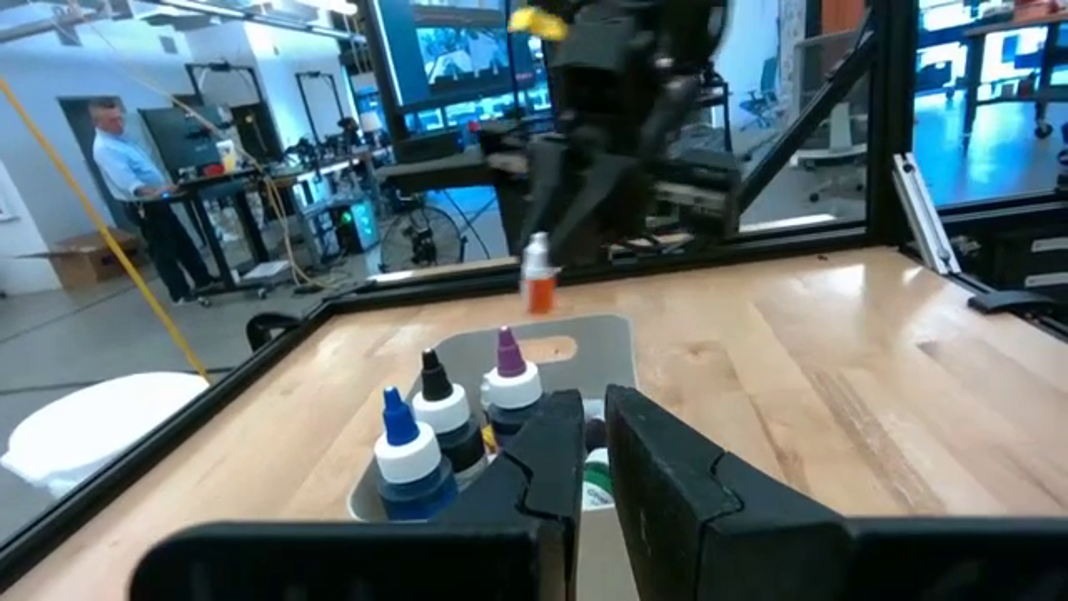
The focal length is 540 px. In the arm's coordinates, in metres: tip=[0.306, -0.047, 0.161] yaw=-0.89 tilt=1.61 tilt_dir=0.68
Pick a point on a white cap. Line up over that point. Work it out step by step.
White cap: pixel (406, 461)
Where the gripper would land: below the picture
Offset right in the picture ≈ -0.077 m
Offset up in the picture ≈ 0.101 m
Picture right, in the arm's axes = (cos(yaw), sin(yaw)) = (cos(-0.89), sin(-0.89)) = (0.629, -0.777)
Picture up, in the arm's axes = (-sin(yaw), cos(yaw)) = (0.777, 0.629)
Move = offset right × picture right + offset up × picture up = -0.077 × (0.629, -0.777) + 0.101 × (0.777, 0.629) = (0.030, 0.123) m
Goal = tip + move = (0.306, -0.047) + (0.030, 0.123) = (0.336, 0.076) m
Length of the move = √(0.030² + 0.123²) = 0.127 m
Lined up before moving (within 0.02 m)? 0.127 ≥ 0.02, so no
